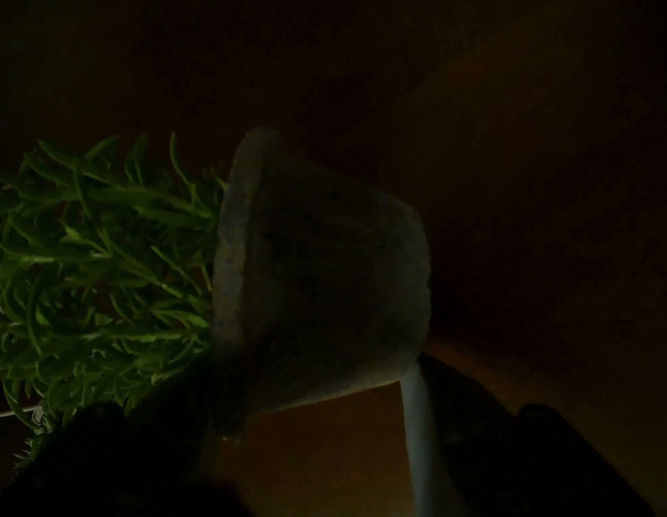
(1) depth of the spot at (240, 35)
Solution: Close to 13.6 centimetres.
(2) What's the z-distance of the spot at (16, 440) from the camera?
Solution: Roughly 31.9 centimetres from the viewpoint.
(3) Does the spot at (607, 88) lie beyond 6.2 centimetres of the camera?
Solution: Yes
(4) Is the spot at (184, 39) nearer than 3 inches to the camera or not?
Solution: No
